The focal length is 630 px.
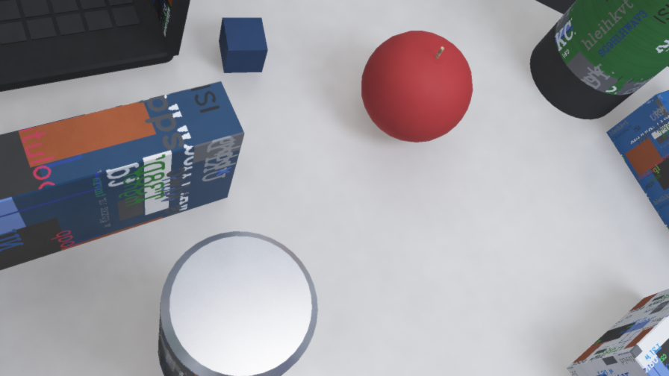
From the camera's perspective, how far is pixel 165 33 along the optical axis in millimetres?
445

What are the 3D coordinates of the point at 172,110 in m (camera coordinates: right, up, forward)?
(-0.088, 0.043, 0.344)

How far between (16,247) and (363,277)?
0.216 metres

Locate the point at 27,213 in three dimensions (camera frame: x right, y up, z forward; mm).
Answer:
(-158, -13, 324)

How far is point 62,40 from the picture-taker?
17.11 inches

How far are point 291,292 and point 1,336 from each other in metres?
0.184

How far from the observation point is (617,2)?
0.452 m

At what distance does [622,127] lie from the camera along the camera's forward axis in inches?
20.84

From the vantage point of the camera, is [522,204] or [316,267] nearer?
[316,267]

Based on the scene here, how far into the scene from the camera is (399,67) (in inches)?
16.89

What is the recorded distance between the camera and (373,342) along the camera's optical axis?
41.6 centimetres

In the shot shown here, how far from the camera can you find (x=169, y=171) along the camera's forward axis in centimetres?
35.3

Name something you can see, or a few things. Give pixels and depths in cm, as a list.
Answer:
- block (243, 45): 45.1 cm
- can (236, 309): 29.1 cm

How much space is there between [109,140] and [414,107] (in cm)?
20.2

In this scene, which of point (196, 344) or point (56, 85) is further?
point (56, 85)

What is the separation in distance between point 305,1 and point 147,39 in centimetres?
13.9

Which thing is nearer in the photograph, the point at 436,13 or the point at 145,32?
the point at 145,32

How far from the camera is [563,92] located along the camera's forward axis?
0.528 metres
